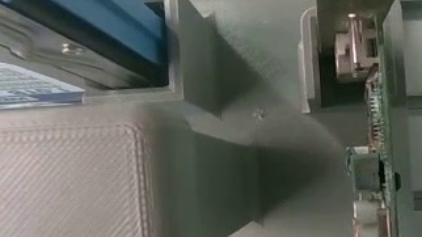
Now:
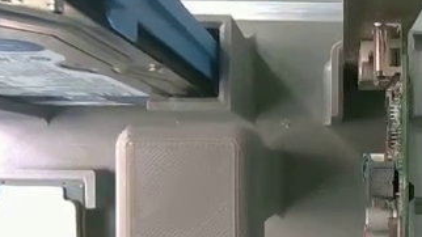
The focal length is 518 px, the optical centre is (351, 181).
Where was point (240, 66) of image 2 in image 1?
[195, 48]
